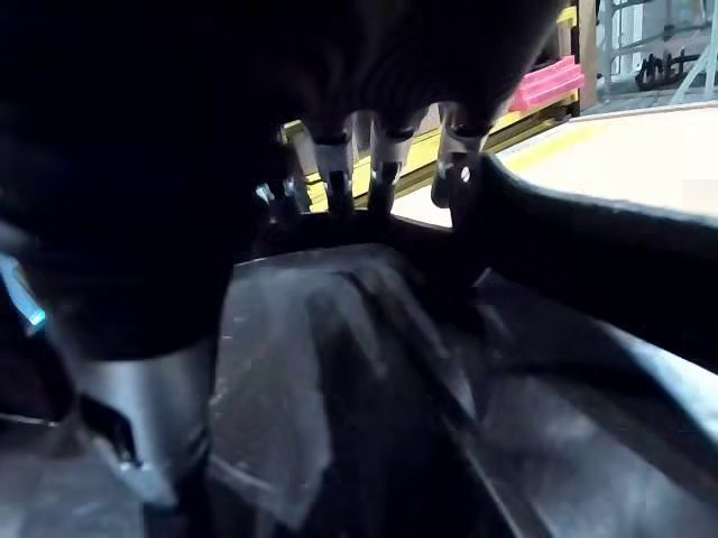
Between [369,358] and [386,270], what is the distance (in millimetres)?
46

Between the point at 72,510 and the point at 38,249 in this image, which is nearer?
the point at 38,249

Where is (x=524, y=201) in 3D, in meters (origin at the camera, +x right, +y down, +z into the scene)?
(0.056, -0.026, 0.107)

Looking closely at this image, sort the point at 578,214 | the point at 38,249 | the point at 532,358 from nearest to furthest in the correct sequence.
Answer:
the point at 38,249 → the point at 578,214 → the point at 532,358

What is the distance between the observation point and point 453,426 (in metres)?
0.142

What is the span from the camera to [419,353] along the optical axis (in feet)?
0.547

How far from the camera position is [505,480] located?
134 millimetres

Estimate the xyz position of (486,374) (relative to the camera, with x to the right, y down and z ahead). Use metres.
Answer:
(0.062, 0.038, 0.151)

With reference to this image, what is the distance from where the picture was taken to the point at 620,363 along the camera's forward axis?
0.154 m

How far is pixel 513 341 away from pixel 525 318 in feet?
0.036

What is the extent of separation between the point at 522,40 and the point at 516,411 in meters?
0.134

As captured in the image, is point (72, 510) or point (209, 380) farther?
point (72, 510)

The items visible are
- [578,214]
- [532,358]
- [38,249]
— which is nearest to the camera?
[38,249]

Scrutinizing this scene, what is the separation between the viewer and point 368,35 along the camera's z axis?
6.8cm

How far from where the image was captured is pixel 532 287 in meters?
0.121

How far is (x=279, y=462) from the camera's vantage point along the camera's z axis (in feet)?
0.476

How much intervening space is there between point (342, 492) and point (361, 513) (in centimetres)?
1.0

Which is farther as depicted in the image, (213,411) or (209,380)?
(213,411)

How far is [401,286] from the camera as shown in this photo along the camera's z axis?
0.182m

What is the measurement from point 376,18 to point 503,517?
173mm

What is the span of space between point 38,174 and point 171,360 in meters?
0.052

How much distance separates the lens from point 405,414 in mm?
150

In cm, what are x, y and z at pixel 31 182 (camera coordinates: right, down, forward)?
(-5.7, -1.9, 6.5)
